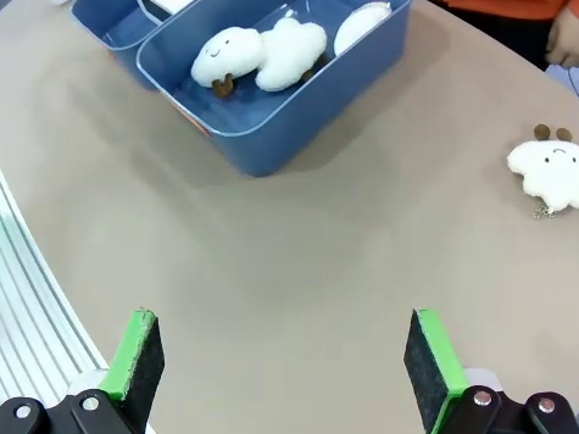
**Find the depth of the point at [171, 221]. Use centimetres. Leave out the unit.**
47.3

**Find the depth of the point at [324, 59]. Use centimetres. Leave out the unit.**
51.5

**Find the depth of the point at [532, 40]. Use centimetres. Leave out the unit.**
60.9

**Find the depth of the point at [278, 369]. Use centimetres. Leave out the unit.**
39.3

**Find the depth of the point at [216, 92]. Use centimetres. Leave out the unit.**
49.5

